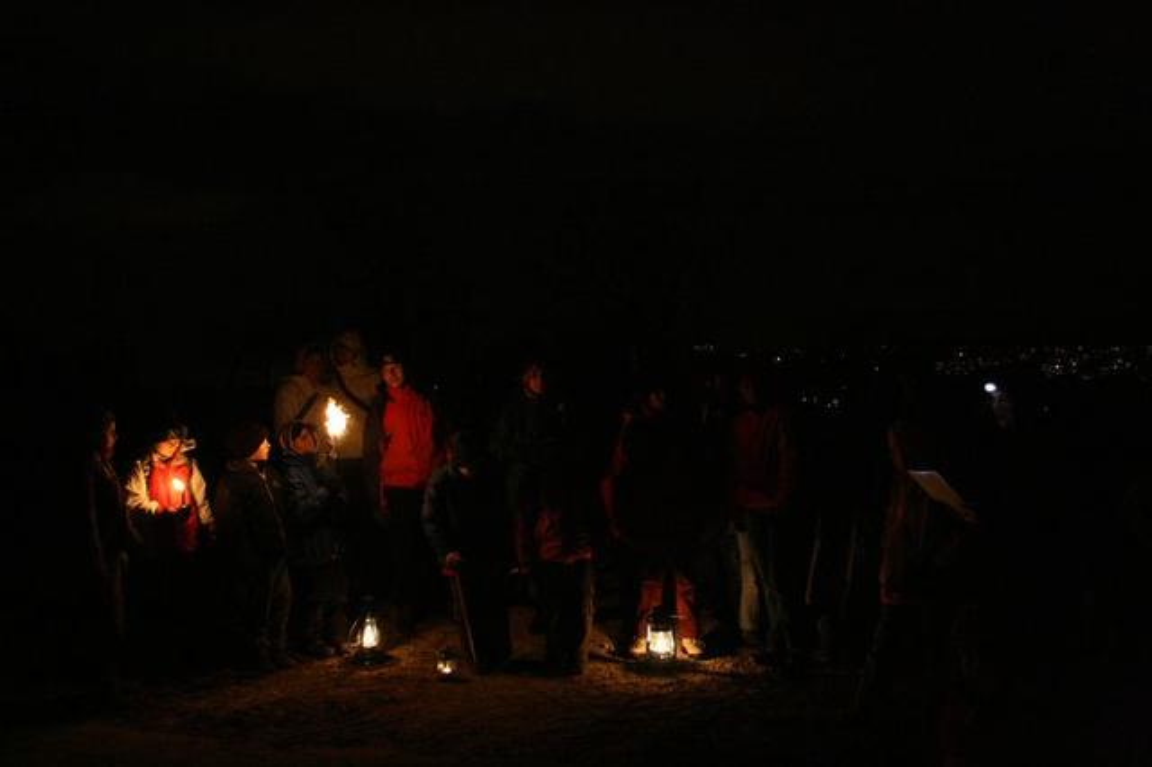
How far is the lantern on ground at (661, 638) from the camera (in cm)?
926.6
